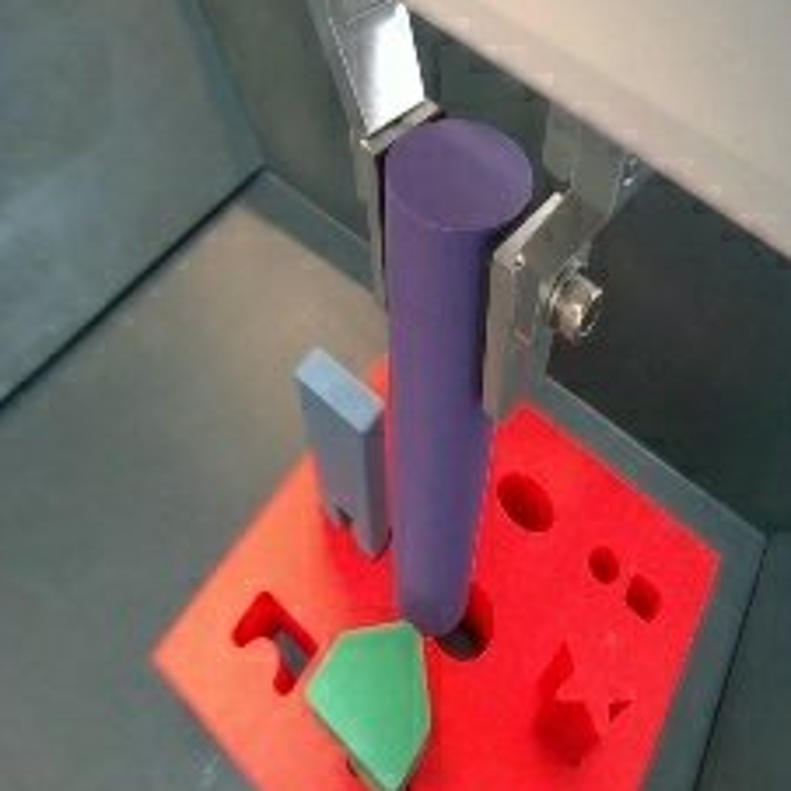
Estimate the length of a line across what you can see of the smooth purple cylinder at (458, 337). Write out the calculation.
Physical size ≈ 15.8 cm
Endpoints: (458, 120), (458, 624)
Size in the image = 624 − 120 = 504 px
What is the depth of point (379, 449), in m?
0.25
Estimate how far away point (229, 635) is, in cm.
29.2
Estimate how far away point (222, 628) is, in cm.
29.3
